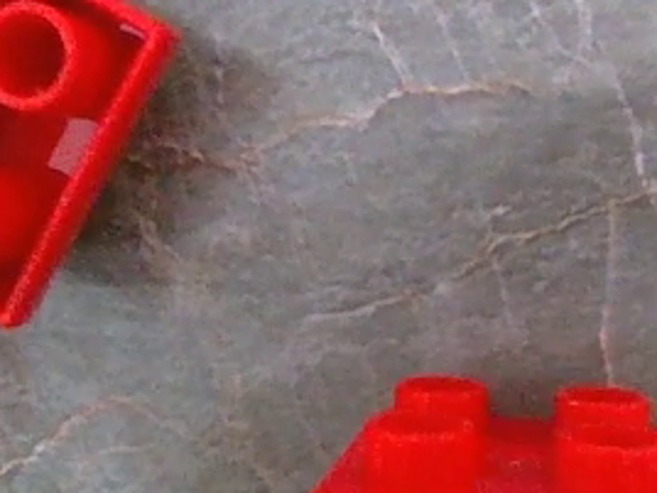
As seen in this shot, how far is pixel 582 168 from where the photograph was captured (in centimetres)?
9.8

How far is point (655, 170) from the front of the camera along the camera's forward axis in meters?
0.096

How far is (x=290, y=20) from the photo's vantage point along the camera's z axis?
4.09 inches

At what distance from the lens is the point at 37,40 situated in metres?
0.090

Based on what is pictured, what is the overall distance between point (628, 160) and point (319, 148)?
0.107 ft

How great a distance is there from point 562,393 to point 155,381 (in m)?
0.046

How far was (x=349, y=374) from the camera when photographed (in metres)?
0.105

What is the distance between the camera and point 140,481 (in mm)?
111

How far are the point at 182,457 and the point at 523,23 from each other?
2.37 inches

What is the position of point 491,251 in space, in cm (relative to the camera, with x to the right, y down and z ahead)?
(1.7, 0.1, 10.0)

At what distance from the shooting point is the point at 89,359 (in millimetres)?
111

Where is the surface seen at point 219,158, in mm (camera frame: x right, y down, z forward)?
(-11, -10, 107)

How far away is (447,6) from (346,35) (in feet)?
0.036

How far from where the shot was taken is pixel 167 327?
4.29 inches

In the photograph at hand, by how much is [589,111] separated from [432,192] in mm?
19

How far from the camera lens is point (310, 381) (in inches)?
4.16

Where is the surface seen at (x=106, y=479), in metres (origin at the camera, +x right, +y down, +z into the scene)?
(-0.024, 0.026, 0.112)
